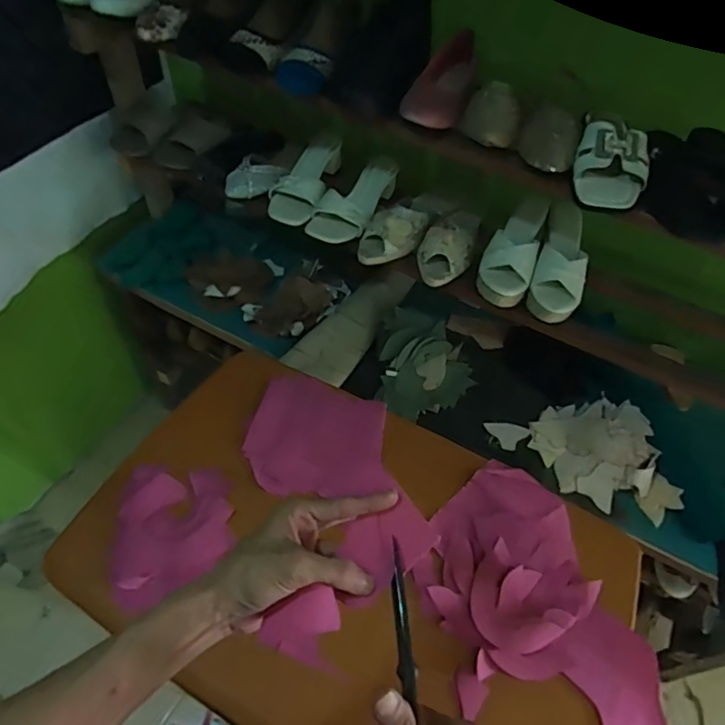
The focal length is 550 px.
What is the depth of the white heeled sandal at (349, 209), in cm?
99.7
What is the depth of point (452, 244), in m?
0.917
